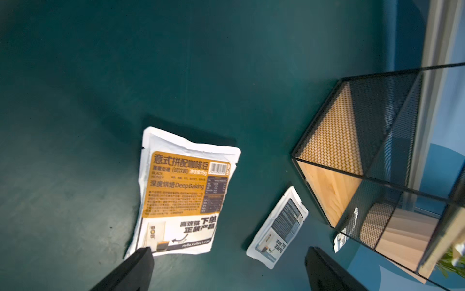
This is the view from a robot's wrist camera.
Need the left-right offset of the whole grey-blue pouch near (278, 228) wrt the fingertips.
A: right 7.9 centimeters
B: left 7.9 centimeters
A: right 7.9 centimeters
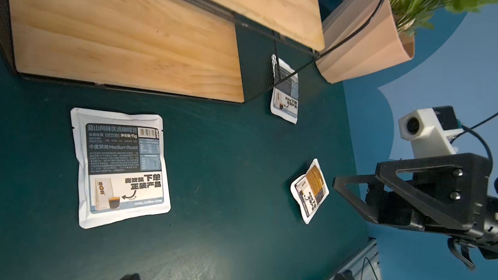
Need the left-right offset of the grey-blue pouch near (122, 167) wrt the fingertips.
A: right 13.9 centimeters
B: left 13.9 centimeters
B: left 13.9 centimeters
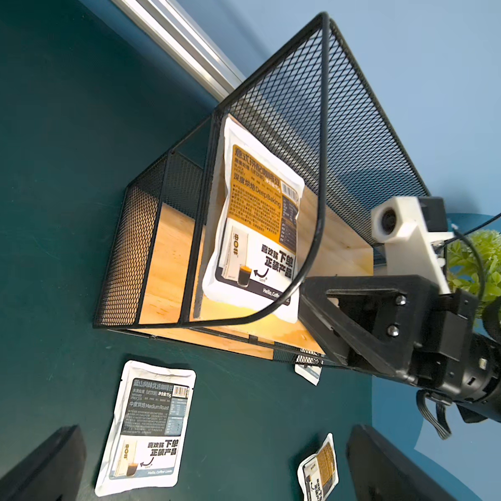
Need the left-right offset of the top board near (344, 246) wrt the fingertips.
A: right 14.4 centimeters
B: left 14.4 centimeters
A: right 14.4 centimeters
